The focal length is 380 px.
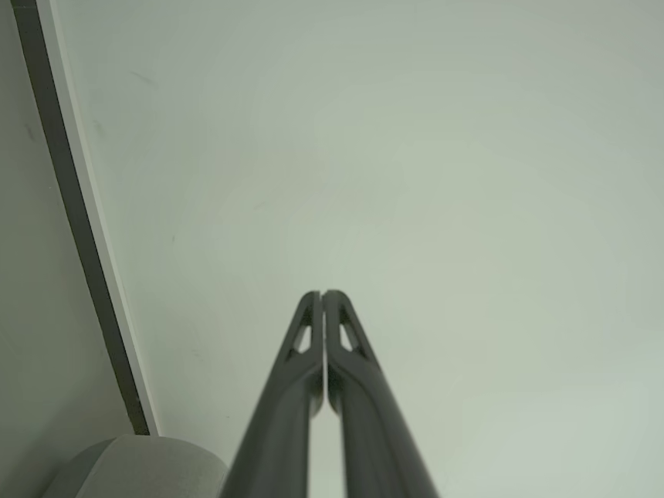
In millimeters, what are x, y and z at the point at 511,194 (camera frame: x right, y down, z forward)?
(318, -95, 685)

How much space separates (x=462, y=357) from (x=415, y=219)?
0.342m

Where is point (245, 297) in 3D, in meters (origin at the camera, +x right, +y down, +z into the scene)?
(-0.176, 0.100, 0.762)

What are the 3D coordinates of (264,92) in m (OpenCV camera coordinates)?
(-0.109, -0.252, 0.616)

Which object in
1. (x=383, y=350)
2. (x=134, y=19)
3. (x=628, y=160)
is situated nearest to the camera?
(x=134, y=19)

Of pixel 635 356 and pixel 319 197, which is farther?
pixel 635 356

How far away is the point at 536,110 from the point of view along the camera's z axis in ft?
2.065

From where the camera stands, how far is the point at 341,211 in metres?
0.695

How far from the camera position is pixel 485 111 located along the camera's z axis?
2.070 feet

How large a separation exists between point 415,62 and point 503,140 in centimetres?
19.5

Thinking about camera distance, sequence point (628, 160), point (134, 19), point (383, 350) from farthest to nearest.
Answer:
1. point (383, 350)
2. point (628, 160)
3. point (134, 19)

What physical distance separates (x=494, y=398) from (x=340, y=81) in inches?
29.98

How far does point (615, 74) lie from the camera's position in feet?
1.997

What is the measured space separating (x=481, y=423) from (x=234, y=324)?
64.1 cm

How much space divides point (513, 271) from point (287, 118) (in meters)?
0.510

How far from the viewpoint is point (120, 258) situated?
2.379ft

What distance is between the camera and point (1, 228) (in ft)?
1.771

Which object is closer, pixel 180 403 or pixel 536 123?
pixel 536 123

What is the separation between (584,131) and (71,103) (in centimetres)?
85.1

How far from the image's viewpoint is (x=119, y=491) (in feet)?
1.883

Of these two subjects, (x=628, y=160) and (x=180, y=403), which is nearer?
(x=628, y=160)

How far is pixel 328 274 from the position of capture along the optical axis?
74.3 cm

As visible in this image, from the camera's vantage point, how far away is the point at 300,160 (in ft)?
2.162
